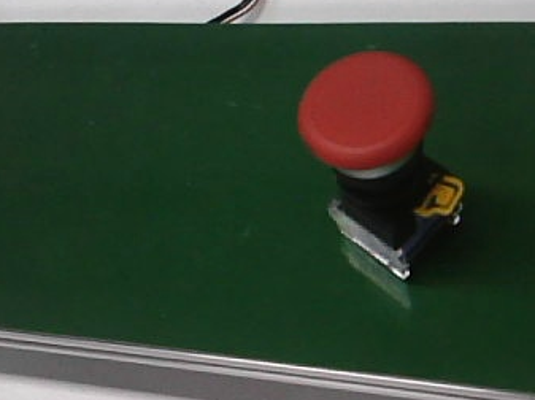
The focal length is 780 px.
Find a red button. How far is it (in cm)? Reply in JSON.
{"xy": [369, 107], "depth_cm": 20.3}
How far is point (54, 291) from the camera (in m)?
0.304
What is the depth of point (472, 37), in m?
0.306
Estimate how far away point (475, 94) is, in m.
0.296
